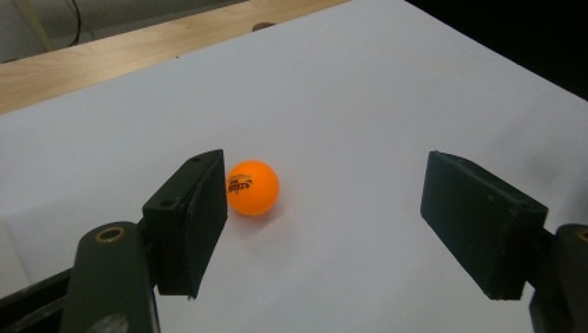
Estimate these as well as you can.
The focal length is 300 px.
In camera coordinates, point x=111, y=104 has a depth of 10.9 inches.
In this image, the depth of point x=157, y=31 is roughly 15.3 inches.
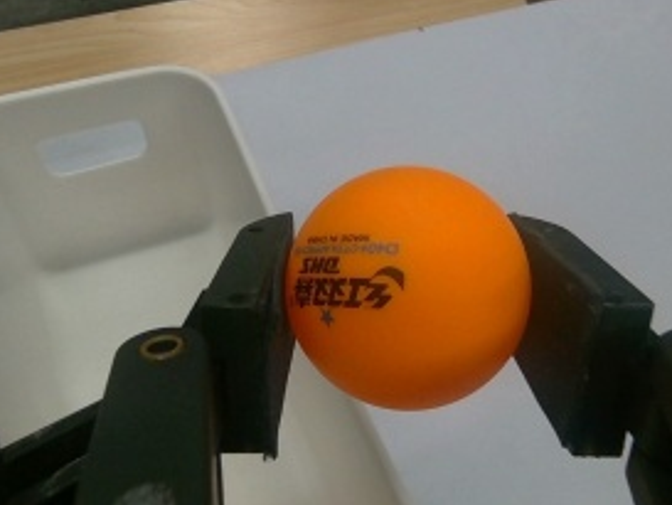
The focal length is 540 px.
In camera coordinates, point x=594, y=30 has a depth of 15.8 inches.
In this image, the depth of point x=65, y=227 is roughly 9.5 inches.
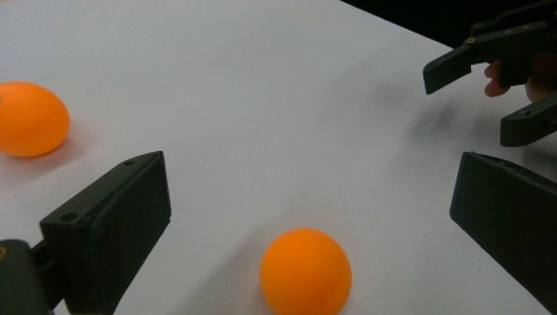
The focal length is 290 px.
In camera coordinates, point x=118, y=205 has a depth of 2.7 inches.
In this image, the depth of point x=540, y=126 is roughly 6.4 inches.
